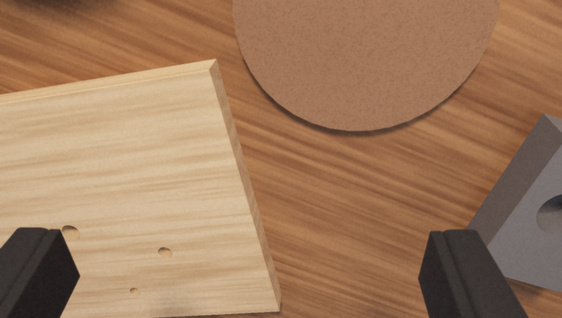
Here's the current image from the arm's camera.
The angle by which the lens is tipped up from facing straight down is 32°.
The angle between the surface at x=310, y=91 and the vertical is 90°.
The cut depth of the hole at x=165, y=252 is 0.5 cm.
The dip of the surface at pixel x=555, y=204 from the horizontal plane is 0°.
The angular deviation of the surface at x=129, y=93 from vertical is 90°.
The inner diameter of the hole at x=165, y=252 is 0.7 cm.
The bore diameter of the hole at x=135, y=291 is 0.5 cm.
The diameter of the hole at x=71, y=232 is 0.9 cm.
